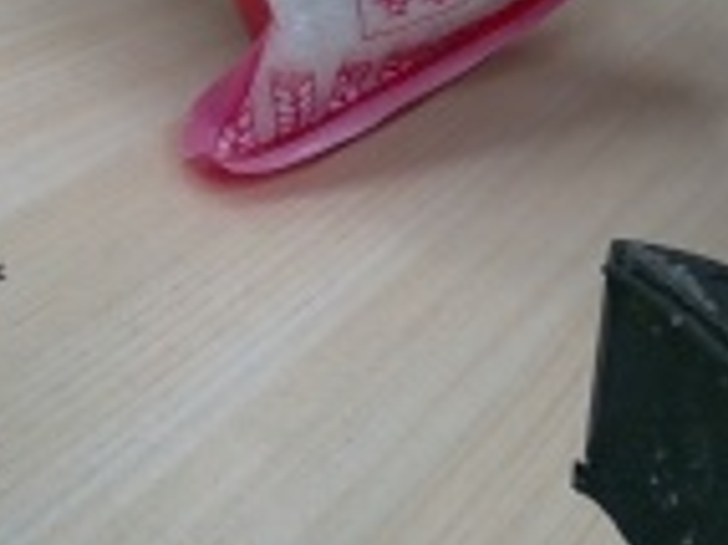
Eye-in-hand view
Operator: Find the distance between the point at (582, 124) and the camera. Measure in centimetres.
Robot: About 25 centimetres.
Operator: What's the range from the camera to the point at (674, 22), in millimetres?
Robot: About 304 millimetres.
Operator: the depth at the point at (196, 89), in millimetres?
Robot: About 227 millimetres.
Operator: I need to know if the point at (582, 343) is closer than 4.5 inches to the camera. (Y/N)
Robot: N.
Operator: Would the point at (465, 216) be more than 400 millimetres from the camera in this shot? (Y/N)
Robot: N.
